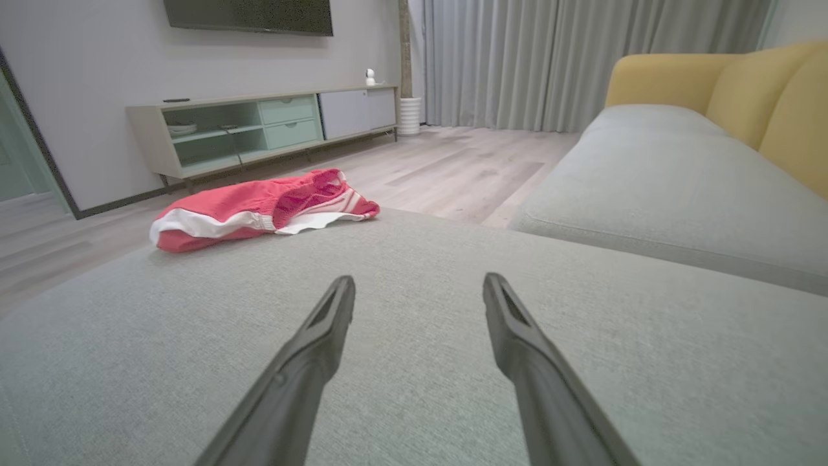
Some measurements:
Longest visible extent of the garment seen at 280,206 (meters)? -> Approx. 0.265 m
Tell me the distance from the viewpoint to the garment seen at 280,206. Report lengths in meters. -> Approx. 0.446 m
